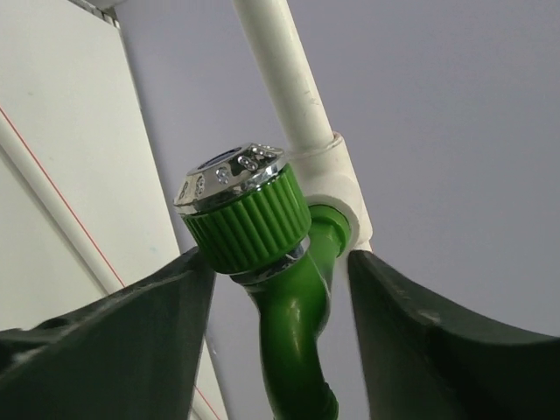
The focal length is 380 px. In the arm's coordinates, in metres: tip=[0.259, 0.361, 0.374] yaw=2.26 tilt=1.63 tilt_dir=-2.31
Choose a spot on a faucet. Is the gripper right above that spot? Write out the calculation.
Faucet: at (286, 262)
Going straight down, the gripper lands: left of the image
Offset right in the image ≈ -0.020 m, after correcting for the viewing angle (in raw pixels, the point is right of the landing spot)
Offset up in the image ≈ -0.024 m
Image right, in the arm's axes = (cos(yaw), sin(yaw)) = (cos(2.26), sin(2.26)) = (-0.636, 0.772)
Image up, in the arm's axes = (-sin(yaw), cos(yaw)) = (-0.772, -0.636)
Move = offset right × image right + offset up × image up = -0.020 × (-0.636, 0.772) + (-0.024) × (-0.772, -0.636) = (0.031, 0.000) m
New position = tip + move = (0.259, 0.361) + (0.031, 0.000) = (0.290, 0.361) m
Length of the move = √(0.031² + 0.000²) = 0.031 m
Lined up (within 0.02 m)? 0.031 ≥ 0.02, so no
